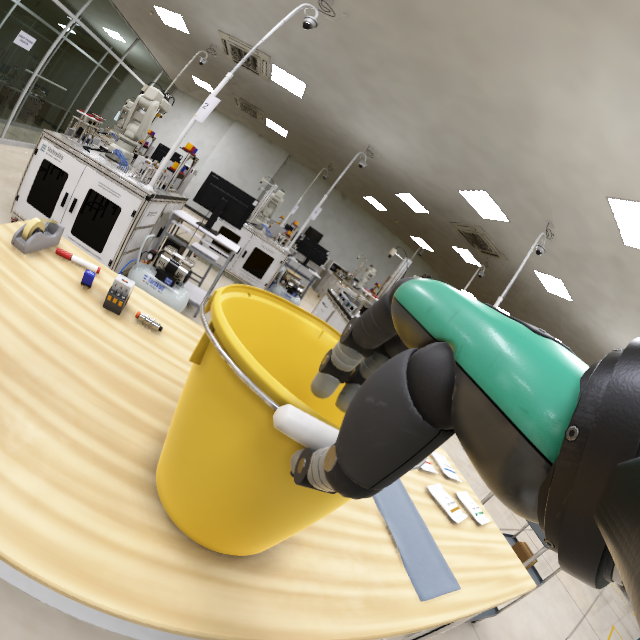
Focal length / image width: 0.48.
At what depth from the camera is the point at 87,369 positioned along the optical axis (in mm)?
389

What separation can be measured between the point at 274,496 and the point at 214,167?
30.634ft

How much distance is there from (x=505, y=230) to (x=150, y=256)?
4.318 m

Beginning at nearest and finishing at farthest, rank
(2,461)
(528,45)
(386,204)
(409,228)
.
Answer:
(2,461) < (528,45) < (386,204) < (409,228)

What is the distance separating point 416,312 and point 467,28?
2342mm

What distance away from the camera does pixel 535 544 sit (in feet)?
8.212

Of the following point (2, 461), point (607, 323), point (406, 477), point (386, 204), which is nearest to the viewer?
point (2, 461)

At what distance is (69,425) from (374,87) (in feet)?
11.875

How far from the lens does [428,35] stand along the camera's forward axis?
1444mm

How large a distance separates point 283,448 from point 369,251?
9.947 m

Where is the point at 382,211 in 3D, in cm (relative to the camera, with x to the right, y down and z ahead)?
(169.7, -294.7, 785.3)

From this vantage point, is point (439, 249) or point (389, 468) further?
point (439, 249)

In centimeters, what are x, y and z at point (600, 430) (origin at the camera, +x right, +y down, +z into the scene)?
(5.4, 2.1, 3.8)

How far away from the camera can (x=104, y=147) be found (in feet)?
7.053

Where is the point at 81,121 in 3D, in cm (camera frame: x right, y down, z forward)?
(-199.7, -166.2, 162.2)

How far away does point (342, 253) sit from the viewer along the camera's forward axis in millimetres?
9616

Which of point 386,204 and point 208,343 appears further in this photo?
point 386,204

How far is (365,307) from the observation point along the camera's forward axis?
2.789m

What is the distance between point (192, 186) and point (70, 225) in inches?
281.01

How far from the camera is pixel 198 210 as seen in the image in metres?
8.142

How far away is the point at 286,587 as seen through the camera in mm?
287

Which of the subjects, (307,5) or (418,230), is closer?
(307,5)

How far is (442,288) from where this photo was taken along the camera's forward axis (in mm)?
121
